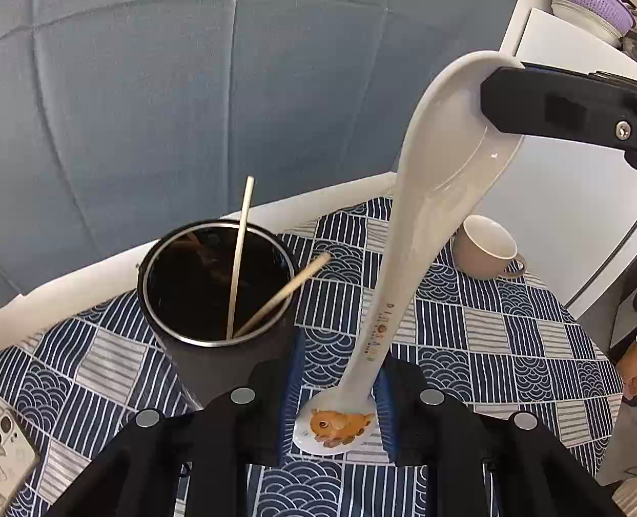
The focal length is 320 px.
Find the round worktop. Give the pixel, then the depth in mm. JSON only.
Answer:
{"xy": [489, 334], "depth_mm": 383}

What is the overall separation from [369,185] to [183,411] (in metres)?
0.476

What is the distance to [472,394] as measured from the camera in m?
0.318

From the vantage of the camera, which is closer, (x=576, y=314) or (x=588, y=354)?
(x=588, y=354)

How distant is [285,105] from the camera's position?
14.32 inches

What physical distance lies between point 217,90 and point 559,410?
595 mm

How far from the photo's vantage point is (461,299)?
1.384ft

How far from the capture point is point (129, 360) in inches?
11.19

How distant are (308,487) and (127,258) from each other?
1.153 ft

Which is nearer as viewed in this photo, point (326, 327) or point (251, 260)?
point (251, 260)

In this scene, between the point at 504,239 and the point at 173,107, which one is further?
the point at 504,239

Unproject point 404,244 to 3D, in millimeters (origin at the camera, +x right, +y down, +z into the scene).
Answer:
(22, -4, 81)

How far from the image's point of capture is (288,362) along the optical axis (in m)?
0.101

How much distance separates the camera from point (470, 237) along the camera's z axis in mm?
411

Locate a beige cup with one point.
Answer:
(484, 248)

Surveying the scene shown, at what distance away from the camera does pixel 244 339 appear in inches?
6.43

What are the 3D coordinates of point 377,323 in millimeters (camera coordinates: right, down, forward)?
(17, 19, 92)

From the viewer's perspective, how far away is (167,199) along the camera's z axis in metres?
0.360

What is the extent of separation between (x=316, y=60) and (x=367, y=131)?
0.175 meters

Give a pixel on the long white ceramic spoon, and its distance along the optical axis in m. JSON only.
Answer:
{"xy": [403, 253], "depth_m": 0.081}
